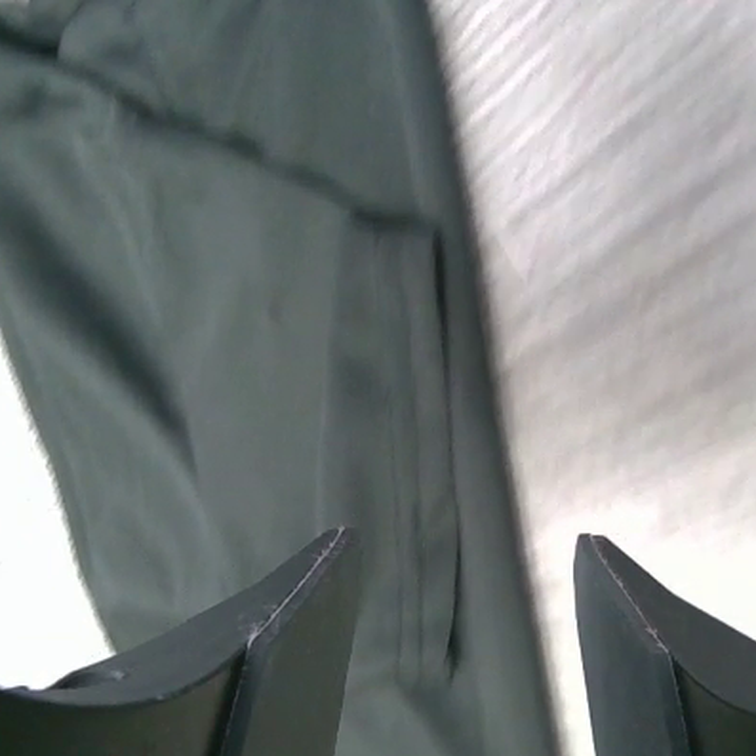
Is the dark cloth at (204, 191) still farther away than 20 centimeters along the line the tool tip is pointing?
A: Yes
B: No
B: No

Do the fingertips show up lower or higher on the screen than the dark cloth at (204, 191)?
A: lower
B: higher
A: lower

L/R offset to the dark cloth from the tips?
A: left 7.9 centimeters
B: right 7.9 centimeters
A: left 7.9 centimeters

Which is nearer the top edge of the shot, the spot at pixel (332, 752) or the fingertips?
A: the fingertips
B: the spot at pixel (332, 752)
A: the fingertips

